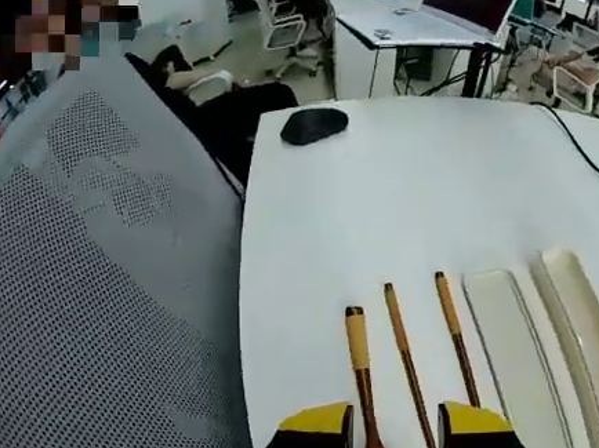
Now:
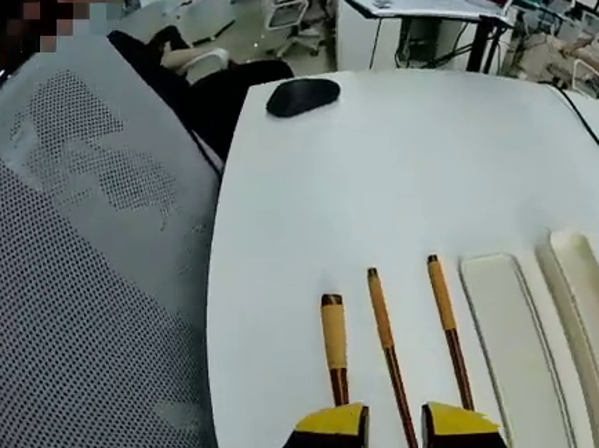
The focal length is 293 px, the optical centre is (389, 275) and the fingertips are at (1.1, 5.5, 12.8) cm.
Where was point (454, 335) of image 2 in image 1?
[460, 340]
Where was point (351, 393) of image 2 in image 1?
[374, 392]
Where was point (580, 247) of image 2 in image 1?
[570, 265]
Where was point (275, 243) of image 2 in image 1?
[299, 262]
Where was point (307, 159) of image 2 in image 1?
[322, 185]
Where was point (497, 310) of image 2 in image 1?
[497, 320]
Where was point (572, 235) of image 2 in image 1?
[562, 253]
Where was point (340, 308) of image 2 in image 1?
[361, 318]
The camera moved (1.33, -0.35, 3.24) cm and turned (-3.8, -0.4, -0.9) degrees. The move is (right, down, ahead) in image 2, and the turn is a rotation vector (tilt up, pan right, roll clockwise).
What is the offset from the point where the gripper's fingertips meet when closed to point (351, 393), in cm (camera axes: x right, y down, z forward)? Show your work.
Same point in image 1: (374, 392)
Lens distortion: small
Corrected for the turn = (374, 392) rotated by (3.8, 0.4, 0.9) degrees = (375, 370)
Shift in x = 375 − 351 = 24 px
Pixels from centre = 375 − 389 = -14 px
Depth = (focal length × move right − pixels from centre × move ahead) ÷ shift = (293 × 1.33 − (-14) × 3.24) ÷ 24 = (389.69 − (-45.36)) ÷ 24 = 435.05 ÷ 24 = 18.1 cm
Right of the camera ≈ -2.5 cm
Down from the camera ≈ 7.8 cm
From the fingertips = (right, down, depth) − fingertips = (-2.5, 7.8, 18.1) − (1.1, 5.5, 12.8) = (-3.6, 2.3, 5.3) cm
Between the fingers? no
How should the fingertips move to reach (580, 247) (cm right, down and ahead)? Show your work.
Same point in image 1: (570, 265)
Lens distortion: too large to triangulate
Estimated depth ≈ 23.3 cm
Right of the camera ≈ 18.1 cm
Down from the camera ≈ -2.6 cm
From the fingertips = (right, down, depth) − fingertips = (18.1, -2.6, 23.3) − (1.1, 5.5, 12.8) = (17.0, -8.1, 10.5) cm
Between the fingers? no
